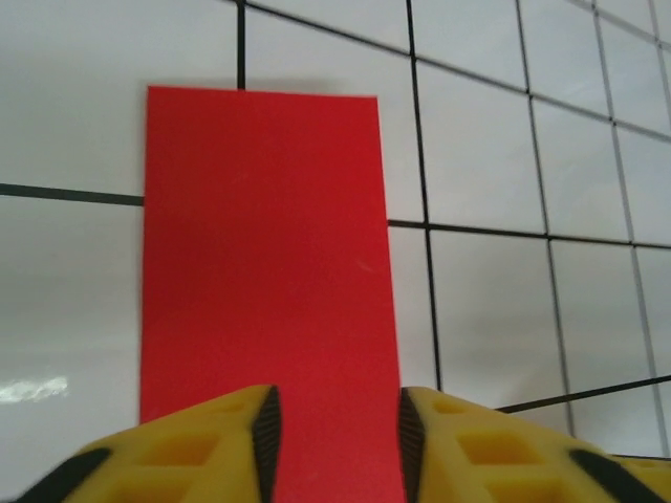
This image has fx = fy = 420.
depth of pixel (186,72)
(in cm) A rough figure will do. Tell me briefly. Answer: Roughly 17 cm from the viewpoint.
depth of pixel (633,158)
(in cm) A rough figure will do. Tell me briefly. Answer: Roughly 33 cm from the viewpoint.
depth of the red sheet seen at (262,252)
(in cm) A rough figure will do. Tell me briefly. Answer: Roughly 18 cm from the viewpoint.
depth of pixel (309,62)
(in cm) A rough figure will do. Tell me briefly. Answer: Roughly 20 cm from the viewpoint.
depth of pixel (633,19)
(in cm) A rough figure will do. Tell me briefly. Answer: Roughly 37 cm from the viewpoint.
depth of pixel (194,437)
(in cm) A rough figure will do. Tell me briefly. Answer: Roughly 7 cm from the viewpoint.
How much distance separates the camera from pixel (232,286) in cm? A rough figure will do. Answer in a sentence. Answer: It's 17 cm away.
